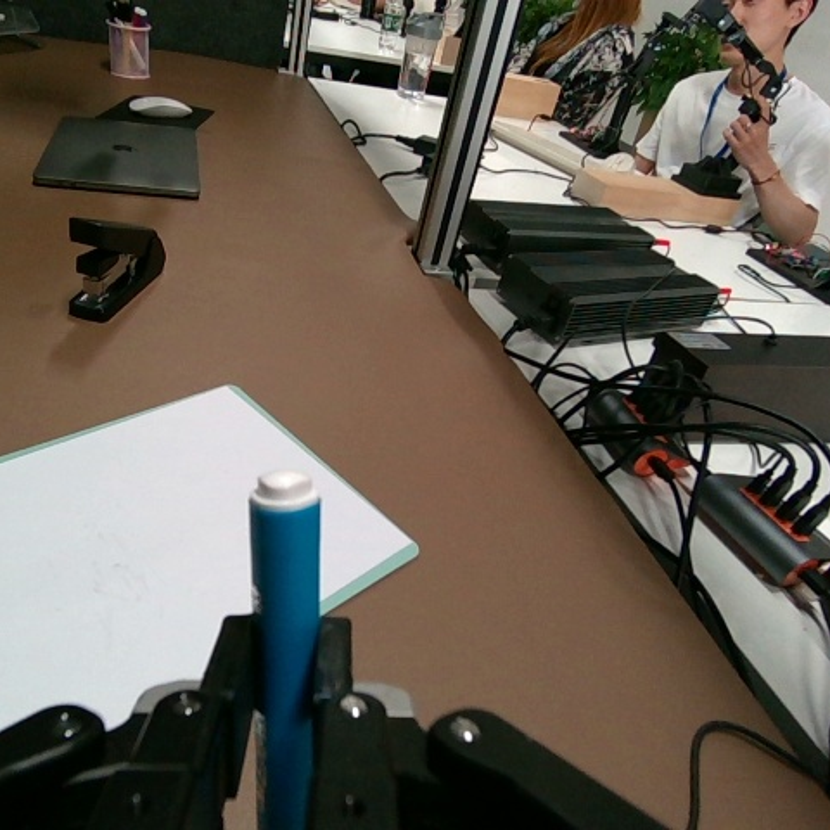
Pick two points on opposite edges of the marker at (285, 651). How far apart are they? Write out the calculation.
True span ≈ 1.2 cm
Opposite edges: (260, 651), (315, 651)
Apparent span = 315 − 260 = 55 px
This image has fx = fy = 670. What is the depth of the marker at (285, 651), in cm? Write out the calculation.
Distance from the camera = focal length × true span ÷ apparent span = 670 × 1.2 ÷ 55 = 14.6 cm
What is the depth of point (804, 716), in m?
0.398
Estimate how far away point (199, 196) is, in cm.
91.2
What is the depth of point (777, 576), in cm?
47.7
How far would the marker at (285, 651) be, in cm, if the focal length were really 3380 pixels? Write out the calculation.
Distance from the camera = focal length × true span ÷ apparent span = 3380 × 1.2 ÷ 55 = 73.7 cm
